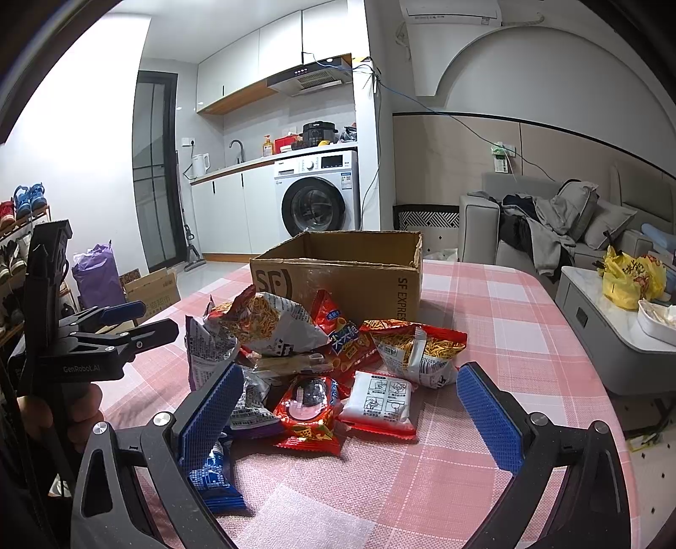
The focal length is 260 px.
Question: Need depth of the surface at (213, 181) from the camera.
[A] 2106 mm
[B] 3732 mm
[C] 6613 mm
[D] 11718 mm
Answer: A

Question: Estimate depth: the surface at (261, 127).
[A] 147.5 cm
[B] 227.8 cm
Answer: B

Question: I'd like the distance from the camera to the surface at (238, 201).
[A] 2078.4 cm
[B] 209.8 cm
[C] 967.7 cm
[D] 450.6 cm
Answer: B

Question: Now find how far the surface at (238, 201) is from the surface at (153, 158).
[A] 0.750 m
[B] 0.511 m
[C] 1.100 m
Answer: C

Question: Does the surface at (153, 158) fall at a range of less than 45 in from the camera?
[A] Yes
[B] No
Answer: B

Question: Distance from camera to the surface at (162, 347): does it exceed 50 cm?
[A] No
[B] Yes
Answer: A

